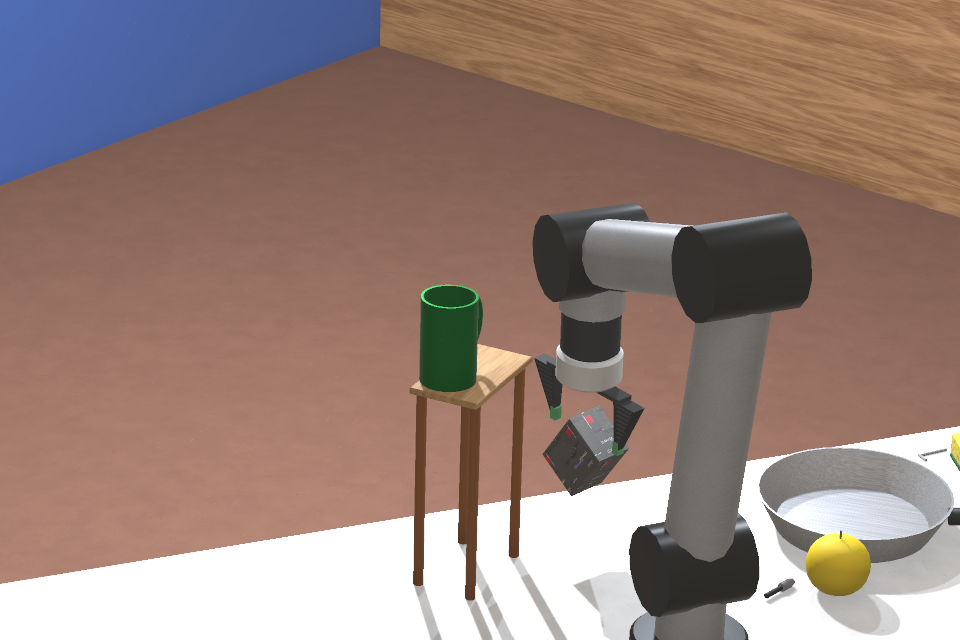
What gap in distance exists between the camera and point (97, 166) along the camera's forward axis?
22.053 ft

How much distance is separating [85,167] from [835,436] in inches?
82.55

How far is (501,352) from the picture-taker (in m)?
3.292

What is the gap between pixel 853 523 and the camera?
3470 mm

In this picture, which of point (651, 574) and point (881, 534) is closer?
point (651, 574)

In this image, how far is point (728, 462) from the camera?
9.868ft

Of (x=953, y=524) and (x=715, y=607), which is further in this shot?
(x=953, y=524)

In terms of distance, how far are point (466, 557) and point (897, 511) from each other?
1.910 ft

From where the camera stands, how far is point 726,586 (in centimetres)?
309.3

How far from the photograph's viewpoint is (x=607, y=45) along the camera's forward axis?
23.206 ft

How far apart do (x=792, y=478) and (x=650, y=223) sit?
0.568m

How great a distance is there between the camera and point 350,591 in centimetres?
329.7

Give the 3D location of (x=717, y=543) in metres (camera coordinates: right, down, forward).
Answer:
(0.257, 0.242, 3.068)

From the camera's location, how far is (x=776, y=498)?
3.504m

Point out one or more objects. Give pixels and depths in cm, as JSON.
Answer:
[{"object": "pan", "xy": [856, 500], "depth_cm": 352.5}]

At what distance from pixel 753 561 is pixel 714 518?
0.086 metres

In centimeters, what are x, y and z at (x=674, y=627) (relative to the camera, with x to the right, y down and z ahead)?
(21.4, 33.9, 312.2)

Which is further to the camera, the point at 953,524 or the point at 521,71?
the point at 521,71
